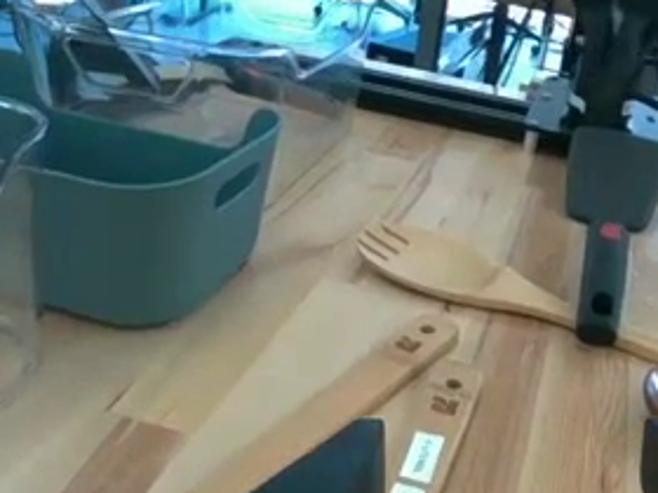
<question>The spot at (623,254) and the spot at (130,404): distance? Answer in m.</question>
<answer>0.28 m</answer>
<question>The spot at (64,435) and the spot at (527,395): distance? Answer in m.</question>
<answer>0.20 m</answer>
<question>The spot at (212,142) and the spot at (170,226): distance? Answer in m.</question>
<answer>0.13 m</answer>
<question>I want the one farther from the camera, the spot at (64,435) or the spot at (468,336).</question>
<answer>The spot at (468,336)</answer>
